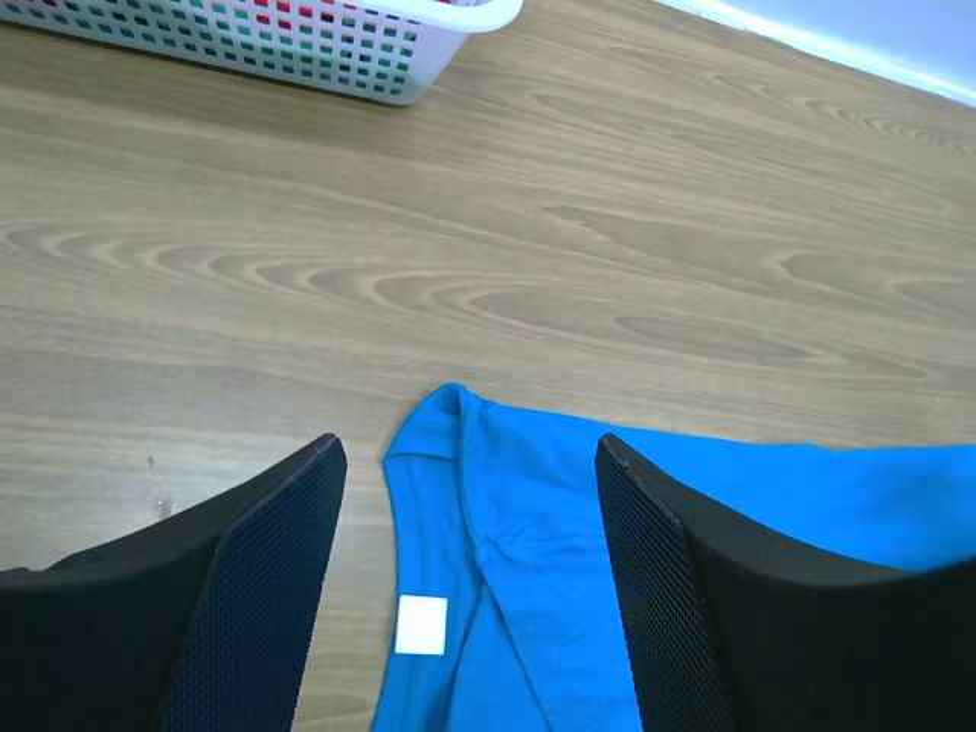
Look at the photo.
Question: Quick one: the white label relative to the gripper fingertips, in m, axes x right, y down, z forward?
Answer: (-0.027, 0.097, 0.135)

